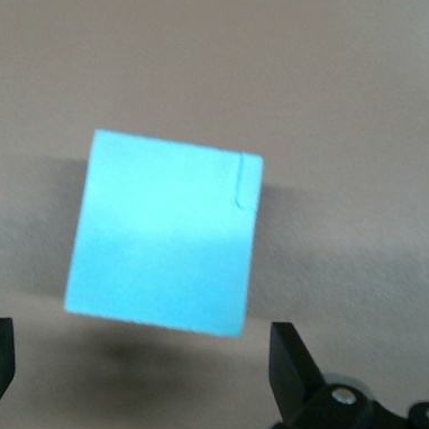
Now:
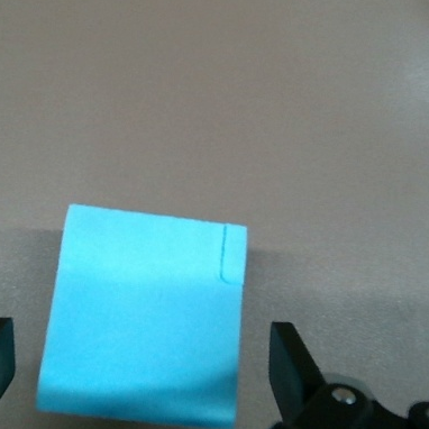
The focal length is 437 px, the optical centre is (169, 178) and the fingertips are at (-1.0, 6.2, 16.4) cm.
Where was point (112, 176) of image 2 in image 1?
[135, 109]
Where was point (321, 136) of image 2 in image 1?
[343, 76]
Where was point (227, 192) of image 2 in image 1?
[246, 127]
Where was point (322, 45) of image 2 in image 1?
out of view
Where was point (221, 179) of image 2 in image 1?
[241, 114]
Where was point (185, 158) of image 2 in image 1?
[207, 94]
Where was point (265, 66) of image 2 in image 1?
[291, 4]
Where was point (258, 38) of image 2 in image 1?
out of view
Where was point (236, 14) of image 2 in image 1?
out of view
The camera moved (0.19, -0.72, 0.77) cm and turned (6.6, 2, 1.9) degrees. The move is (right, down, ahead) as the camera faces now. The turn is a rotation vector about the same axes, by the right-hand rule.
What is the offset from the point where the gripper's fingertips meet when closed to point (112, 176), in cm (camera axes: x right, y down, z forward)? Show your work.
Match in image 1: (135, 109)
Lens distortion: small
Corrected for the turn = (135, 109) rotated by (-6.6, -2, -1.9) degrees = (119, 161)
Shift in y = 161 - 176 = -15 px
Pixels from centre = 161 - 178 = -17 px
Depth = (focal length · move down - pixels from centre · move ahead) / shift = (437 · (-0.72) - (-17) · 0.77) / (-15) = (-314.64 - (-13.09)) / (-15) = -301.55 / (-15) = 20.1 cm
Right of the camera = (x - centre x) · depth / focal length = (112 - 169) · 20.1 / 437 = -2.6 cm
Down from the camera = (y - centre y) · depth / focal length = (176 - 178) · 20.1 / 437 = -0.1 cm
Offset = (right, down, depth) - fingertips = (-2.6, -0.1, 20.1) - (-1.0, 6.2, 16.4) = (-1.6, -6.3, 3.7) cm
Is that point where the fingertips would close? no
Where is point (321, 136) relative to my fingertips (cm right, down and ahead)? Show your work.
Match in image 1: (343, 76)
Lens distortion: small, but there's too little parallax to triangulate reliably
Depth ≈ 22.0 cm
Right of the camera = (x - centre x) · depth / focal length = (321 - 169) · 22.0 / 437 = 7.7 cm
Down from the camera = (y - centre y) · depth / focal length = (136 - 178) · 22.0 / 437 = -2.1 cm
Offset = (right, down, depth) - fingertips = (7.7, -2.1, 22.0) - (-1.0, 6.2, 16.4) = (8.7, -8.3, 5.6) cm
Is that point where the fingertips would close? no
